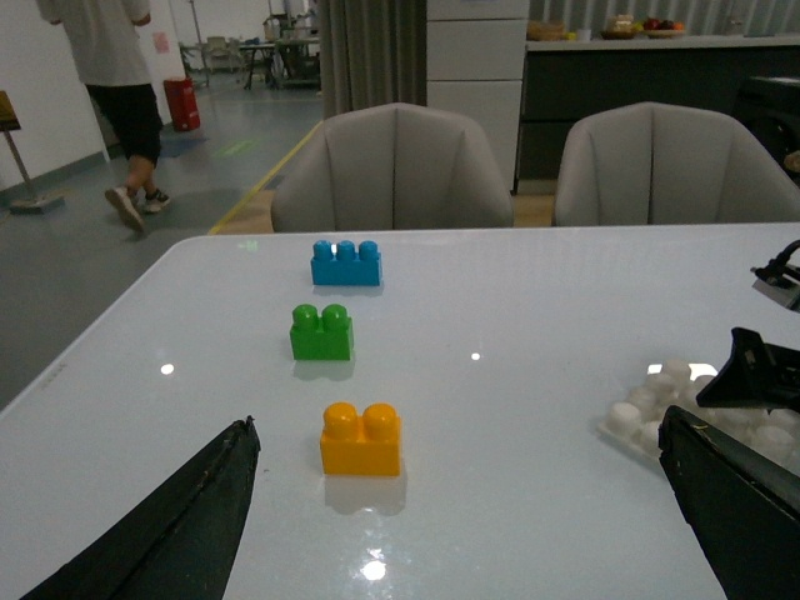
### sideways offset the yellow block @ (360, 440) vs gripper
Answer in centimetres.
3.9 centimetres left

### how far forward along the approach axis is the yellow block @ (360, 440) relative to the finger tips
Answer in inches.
Approx. 8.4 inches

